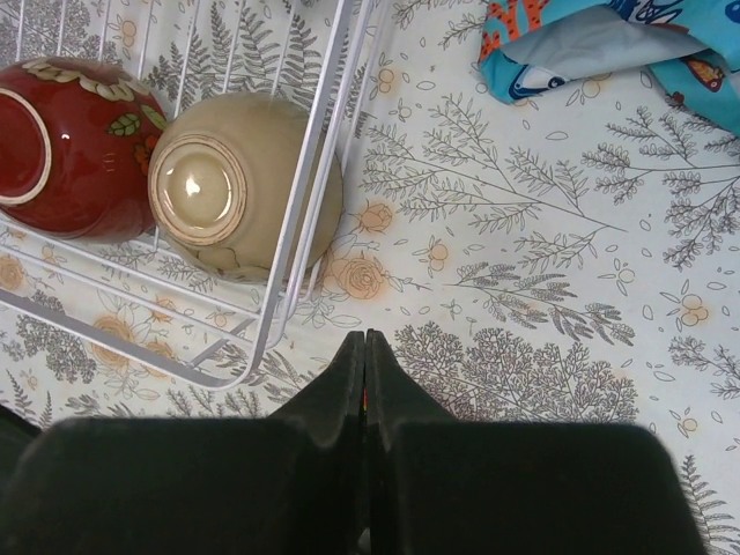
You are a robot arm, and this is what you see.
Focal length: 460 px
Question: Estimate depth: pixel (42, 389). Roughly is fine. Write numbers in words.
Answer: fifteen inches

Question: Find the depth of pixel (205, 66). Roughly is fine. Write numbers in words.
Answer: twelve inches

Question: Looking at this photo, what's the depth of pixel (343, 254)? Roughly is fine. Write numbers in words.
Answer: twelve inches

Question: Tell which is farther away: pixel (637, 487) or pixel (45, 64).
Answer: pixel (45, 64)

